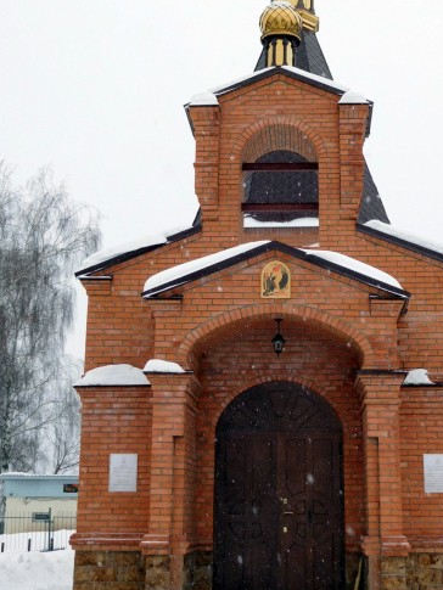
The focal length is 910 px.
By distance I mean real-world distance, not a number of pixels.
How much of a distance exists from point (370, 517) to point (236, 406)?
2018mm

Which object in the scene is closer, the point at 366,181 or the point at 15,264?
the point at 366,181

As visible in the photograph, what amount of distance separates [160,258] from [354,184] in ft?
7.29

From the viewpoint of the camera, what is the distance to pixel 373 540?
8282mm

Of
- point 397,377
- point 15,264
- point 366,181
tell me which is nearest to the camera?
point 397,377

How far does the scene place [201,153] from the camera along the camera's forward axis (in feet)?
32.0

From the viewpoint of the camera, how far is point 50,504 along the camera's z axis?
25.0m

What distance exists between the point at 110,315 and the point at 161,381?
1350 mm

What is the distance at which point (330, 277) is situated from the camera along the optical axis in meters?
8.67

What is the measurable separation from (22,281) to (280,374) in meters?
11.5

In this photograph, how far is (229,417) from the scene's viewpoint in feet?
31.9

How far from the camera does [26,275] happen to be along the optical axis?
19935mm

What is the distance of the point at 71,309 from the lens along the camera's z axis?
22034 millimetres

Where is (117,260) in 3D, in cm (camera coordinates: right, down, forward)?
(-110, -36, 970)

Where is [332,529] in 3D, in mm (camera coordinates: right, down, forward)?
(1152, 2424, 9427)

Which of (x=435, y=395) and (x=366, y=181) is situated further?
(x=366, y=181)

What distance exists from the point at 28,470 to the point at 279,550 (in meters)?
17.7

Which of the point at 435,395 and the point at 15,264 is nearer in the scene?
the point at 435,395

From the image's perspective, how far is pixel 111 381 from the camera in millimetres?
9196

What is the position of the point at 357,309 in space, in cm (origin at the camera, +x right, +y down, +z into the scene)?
(129, 14, 857)

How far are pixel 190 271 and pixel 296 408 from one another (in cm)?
200

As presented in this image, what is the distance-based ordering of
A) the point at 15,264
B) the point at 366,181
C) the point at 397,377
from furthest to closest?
the point at 15,264
the point at 366,181
the point at 397,377

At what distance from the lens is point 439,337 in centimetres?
917
